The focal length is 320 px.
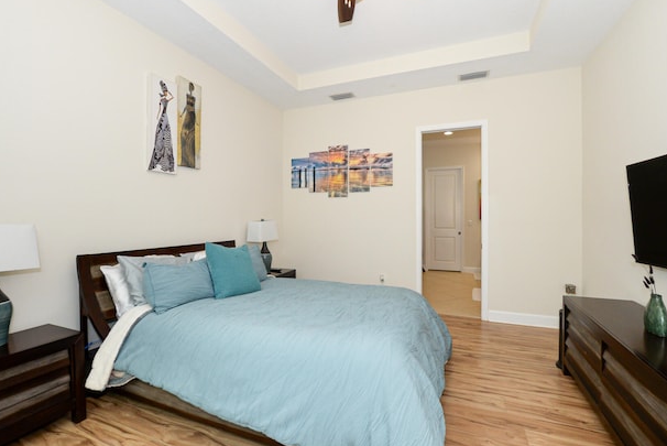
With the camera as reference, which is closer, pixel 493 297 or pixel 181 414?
pixel 181 414

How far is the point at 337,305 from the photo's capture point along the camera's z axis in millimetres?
2250

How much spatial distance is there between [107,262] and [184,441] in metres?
1.40

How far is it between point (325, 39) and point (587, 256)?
3.58 m

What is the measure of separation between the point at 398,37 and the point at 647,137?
7.45 ft

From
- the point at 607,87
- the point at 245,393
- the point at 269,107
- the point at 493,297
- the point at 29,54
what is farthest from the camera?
the point at 269,107

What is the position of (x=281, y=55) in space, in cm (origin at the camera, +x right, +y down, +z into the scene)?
(-60, -190, 371)

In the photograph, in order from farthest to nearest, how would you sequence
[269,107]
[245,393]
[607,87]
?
[269,107] > [607,87] > [245,393]

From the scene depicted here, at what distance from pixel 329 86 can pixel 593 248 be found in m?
3.40

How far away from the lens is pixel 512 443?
5.89ft

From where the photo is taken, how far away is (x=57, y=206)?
7.31 ft

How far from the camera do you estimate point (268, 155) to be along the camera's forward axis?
457cm

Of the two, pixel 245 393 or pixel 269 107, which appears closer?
pixel 245 393

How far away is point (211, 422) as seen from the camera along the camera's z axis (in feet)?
6.21

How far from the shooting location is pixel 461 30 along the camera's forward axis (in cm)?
321

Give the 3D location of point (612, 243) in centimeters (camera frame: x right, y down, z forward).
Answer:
(247, 19, 289)

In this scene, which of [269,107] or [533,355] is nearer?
[533,355]

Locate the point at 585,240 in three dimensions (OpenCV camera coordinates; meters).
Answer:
(2.70, 0.19, 3.51)

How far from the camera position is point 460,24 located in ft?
10.2

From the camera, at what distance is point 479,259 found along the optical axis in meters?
7.12

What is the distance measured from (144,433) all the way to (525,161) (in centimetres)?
429

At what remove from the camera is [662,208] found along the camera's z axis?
6.44 ft

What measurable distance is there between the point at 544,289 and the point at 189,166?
4091 mm
